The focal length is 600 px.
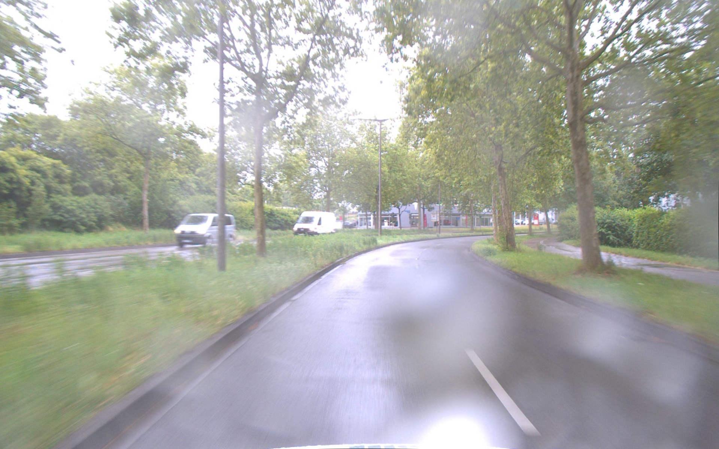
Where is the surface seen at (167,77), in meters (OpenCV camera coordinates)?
(-6.65, -4.59, 20.27)

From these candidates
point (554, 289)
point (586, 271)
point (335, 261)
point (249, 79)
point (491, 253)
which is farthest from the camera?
point (491, 253)

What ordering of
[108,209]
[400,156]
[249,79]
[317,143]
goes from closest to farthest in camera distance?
[249,79] < [108,209] < [317,143] < [400,156]

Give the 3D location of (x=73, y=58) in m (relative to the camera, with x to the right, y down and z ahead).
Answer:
(-5.33, -2.82, 11.03)

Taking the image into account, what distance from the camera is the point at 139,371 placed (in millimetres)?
5535

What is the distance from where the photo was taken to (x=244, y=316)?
8938 mm

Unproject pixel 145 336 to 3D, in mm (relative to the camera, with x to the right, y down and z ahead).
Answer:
(-2604, 1313, 7169)

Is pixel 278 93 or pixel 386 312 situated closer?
pixel 386 312

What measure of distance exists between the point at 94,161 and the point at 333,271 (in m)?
38.4

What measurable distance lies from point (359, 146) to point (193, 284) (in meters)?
59.6

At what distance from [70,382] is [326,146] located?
203ft

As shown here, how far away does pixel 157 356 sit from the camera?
607 centimetres

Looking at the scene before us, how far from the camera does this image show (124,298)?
9.64 meters

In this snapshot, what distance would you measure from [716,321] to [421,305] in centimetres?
499

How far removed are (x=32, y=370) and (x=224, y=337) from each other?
2645 mm

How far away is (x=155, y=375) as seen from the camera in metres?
5.52

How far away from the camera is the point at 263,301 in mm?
10477

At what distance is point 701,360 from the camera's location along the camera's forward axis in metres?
7.27

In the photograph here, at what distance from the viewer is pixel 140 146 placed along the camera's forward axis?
37915 millimetres

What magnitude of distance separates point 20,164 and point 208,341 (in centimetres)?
3947

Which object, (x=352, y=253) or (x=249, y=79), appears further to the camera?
(x=352, y=253)

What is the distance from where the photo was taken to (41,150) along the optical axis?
47538 mm

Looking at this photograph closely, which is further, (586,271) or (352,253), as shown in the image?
(352,253)
